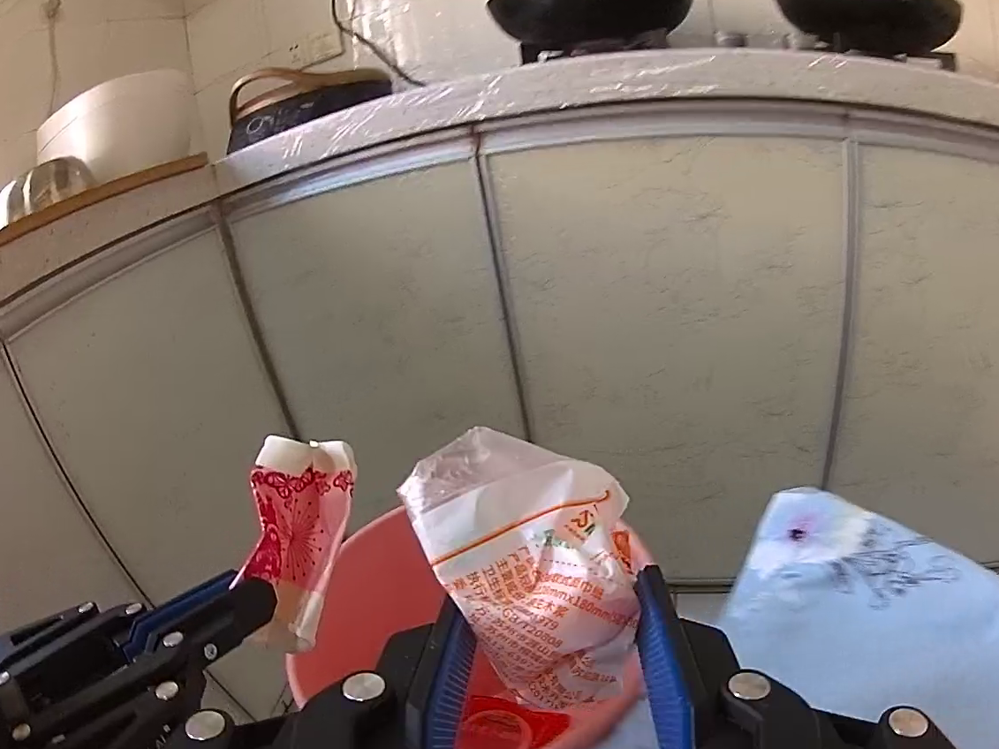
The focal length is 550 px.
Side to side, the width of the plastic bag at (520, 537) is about 1.6in.
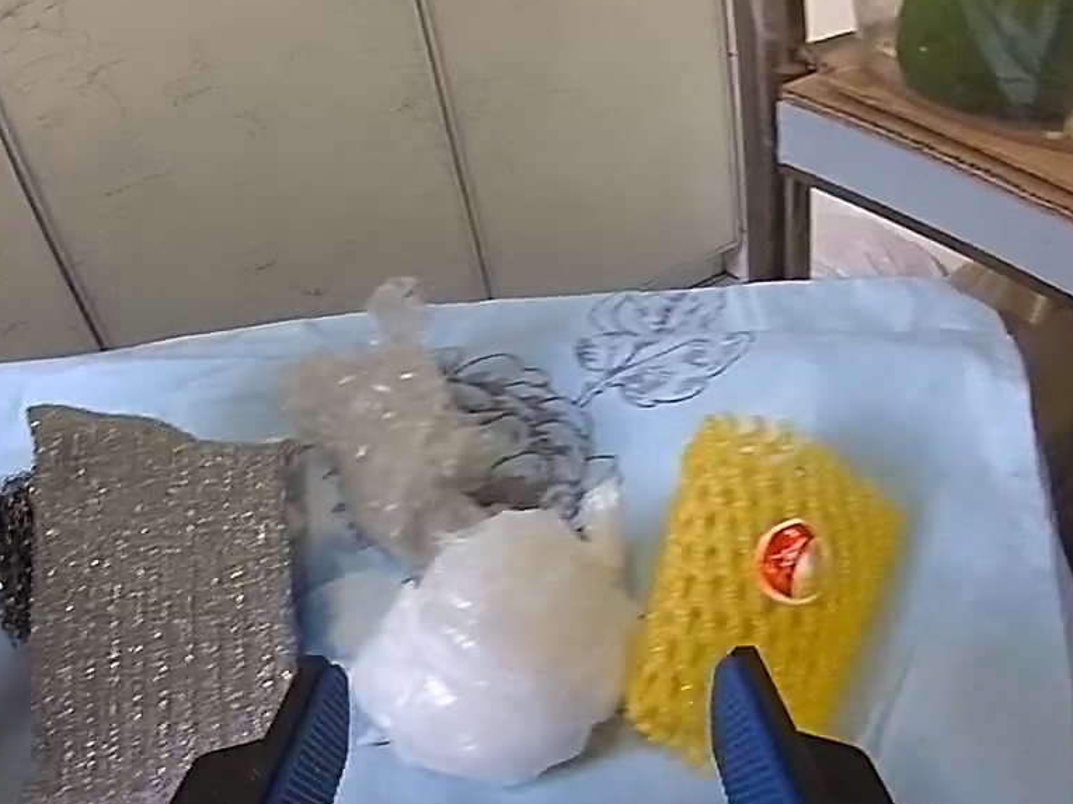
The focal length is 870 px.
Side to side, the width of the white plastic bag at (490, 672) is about 2.6in.
